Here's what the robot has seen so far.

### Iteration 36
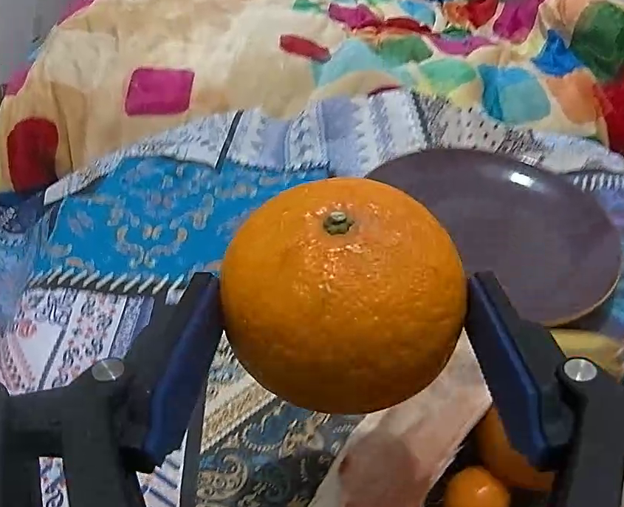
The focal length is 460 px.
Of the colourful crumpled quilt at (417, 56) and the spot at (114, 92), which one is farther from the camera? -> the colourful crumpled quilt at (417, 56)
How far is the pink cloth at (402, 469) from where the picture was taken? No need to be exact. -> 6 inches
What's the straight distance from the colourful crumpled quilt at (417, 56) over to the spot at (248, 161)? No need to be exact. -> 14 inches

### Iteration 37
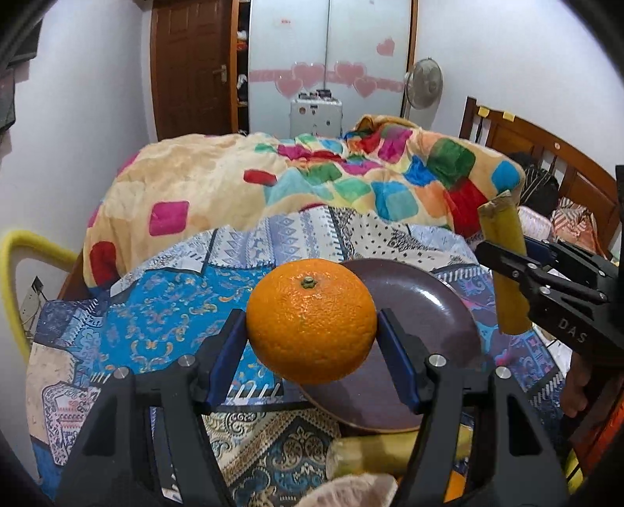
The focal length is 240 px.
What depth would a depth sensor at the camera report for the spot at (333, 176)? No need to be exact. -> 24 inches
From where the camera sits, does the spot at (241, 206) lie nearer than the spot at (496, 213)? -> nope
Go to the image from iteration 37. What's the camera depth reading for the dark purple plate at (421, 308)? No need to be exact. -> 9 inches
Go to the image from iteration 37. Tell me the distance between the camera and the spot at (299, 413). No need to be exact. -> 6 inches
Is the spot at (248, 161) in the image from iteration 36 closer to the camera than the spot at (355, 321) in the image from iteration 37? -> nope
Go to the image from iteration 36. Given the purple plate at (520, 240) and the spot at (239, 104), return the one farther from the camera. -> the spot at (239, 104)
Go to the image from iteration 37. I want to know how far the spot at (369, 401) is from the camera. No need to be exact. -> 6 inches
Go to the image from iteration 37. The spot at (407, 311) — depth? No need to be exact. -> 9 inches
